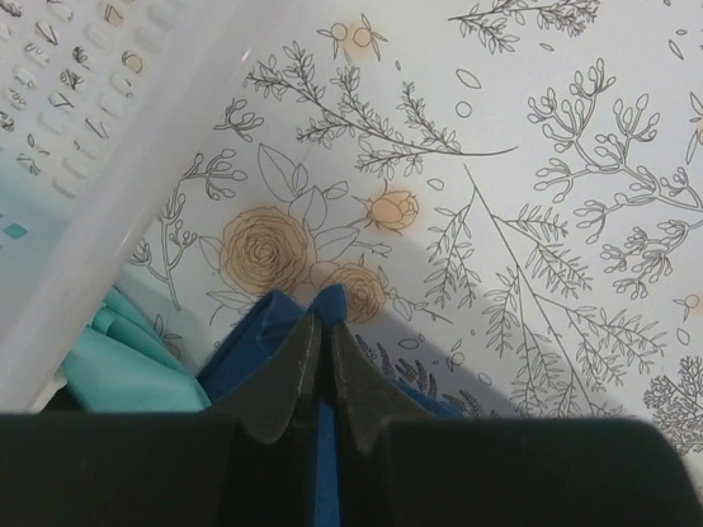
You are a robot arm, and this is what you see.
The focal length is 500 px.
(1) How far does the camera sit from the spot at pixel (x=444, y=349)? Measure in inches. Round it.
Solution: 9 inches.
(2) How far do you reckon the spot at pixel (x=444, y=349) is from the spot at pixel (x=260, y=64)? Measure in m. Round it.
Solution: 0.14 meters.
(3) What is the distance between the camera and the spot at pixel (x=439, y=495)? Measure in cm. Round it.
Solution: 3 centimeters.
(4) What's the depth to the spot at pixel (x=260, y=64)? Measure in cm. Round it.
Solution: 19 centimeters.
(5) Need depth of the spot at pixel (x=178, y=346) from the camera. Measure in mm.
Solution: 218 millimeters.
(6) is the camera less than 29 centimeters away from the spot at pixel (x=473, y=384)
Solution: Yes.
